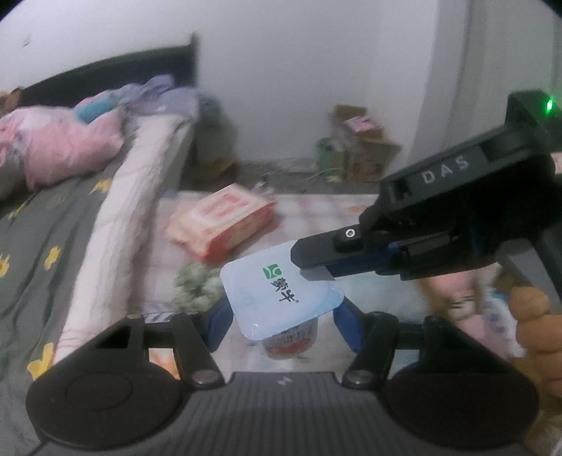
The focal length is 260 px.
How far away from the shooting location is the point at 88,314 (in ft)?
0.81

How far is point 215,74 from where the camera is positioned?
1444mm

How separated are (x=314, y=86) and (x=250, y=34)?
591 mm

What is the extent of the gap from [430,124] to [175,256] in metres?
1.59

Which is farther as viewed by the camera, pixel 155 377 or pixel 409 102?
pixel 409 102

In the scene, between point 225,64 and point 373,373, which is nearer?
point 373,373

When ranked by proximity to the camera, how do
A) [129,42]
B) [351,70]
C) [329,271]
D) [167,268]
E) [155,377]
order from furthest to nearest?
[351,70] > [129,42] > [167,268] > [329,271] > [155,377]

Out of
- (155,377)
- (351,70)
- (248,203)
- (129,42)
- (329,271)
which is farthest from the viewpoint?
(351,70)

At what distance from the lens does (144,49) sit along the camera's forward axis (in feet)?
3.92

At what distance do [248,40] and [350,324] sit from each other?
1.83 m

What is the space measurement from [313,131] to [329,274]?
74.84 inches

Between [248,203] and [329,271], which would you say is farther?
[248,203]

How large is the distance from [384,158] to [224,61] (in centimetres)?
125.4

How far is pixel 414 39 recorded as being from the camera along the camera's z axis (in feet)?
3.73

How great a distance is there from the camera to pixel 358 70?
1.59m

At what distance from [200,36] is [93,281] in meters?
1.70

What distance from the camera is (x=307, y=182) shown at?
171.9 cm

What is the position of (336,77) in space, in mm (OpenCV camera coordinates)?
(356, -1162, 1602)

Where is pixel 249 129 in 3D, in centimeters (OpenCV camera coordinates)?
(-26.7, -78.3, 175.3)

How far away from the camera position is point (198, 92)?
4.358ft

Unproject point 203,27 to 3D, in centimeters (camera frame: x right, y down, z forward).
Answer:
(-53.5, -135.9, 121.4)

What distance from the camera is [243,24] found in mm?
1255

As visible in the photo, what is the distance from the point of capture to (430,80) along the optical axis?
1.16 m
